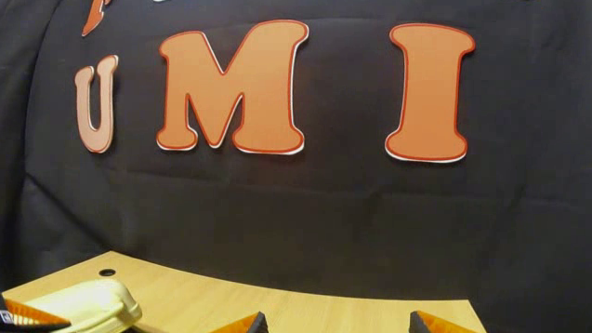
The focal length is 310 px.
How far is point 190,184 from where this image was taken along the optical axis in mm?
655

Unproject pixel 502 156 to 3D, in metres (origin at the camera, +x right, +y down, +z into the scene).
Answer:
(0.394, -0.028, 0.478)

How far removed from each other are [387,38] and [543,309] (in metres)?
0.81

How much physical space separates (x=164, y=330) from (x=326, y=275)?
1.236ft

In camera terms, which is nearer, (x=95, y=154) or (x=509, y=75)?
(x=509, y=75)

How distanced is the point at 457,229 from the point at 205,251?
1.890 ft

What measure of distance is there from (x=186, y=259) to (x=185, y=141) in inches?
13.34

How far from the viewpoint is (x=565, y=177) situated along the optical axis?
0.44 meters

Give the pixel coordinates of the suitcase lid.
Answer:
[96, 302]

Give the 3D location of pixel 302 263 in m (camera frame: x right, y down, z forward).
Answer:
(0.010, 0.238, 0.619)

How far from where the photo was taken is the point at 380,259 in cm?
57.1

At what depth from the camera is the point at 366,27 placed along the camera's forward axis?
1.672 feet

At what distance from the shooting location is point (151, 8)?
0.64 metres

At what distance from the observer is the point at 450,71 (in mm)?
481

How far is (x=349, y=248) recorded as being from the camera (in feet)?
1.92

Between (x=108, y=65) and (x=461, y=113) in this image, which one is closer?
(x=461, y=113)

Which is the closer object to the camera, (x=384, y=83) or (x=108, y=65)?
(x=384, y=83)

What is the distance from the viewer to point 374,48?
51.2 cm
